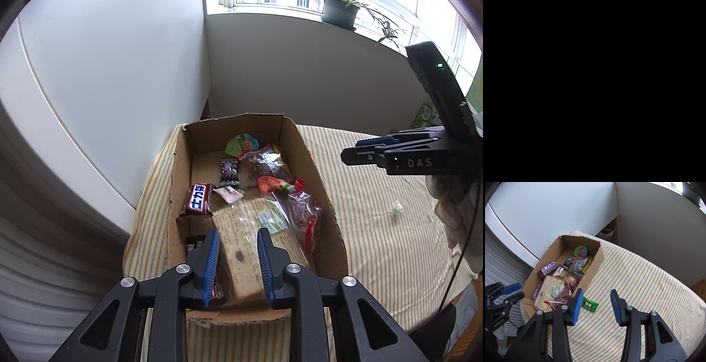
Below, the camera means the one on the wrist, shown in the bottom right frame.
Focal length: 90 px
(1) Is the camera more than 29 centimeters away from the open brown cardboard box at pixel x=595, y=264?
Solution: No
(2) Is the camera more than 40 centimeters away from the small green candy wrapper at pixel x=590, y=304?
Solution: No
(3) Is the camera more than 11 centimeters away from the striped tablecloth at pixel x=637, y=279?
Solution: Yes
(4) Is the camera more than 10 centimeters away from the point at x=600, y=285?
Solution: Yes
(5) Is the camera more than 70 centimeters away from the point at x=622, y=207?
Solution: No
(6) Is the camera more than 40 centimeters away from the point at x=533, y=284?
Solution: No
